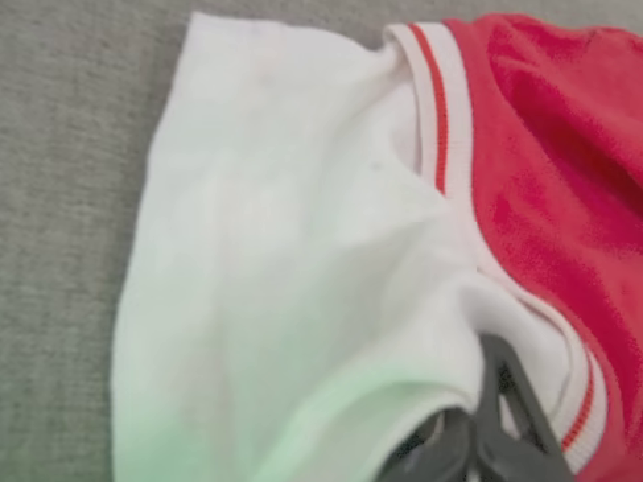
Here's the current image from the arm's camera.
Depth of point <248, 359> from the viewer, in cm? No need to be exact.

12cm

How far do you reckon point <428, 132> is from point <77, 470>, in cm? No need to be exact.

9cm

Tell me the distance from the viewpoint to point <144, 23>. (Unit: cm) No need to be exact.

15cm

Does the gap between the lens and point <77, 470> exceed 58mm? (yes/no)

Yes

